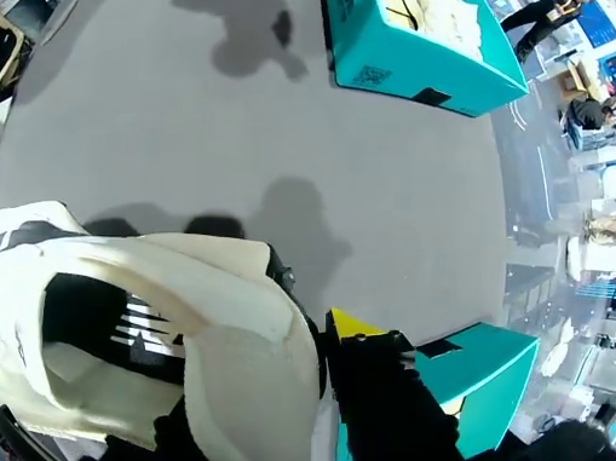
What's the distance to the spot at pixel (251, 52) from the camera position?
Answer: 11.4 in
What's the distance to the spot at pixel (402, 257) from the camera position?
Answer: 13.4 in
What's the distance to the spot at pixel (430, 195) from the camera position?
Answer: 13.9 in
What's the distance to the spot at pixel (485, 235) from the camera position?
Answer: 15.3 in
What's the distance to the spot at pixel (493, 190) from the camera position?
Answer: 15.5 in
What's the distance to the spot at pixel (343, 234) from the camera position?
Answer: 12.6 in
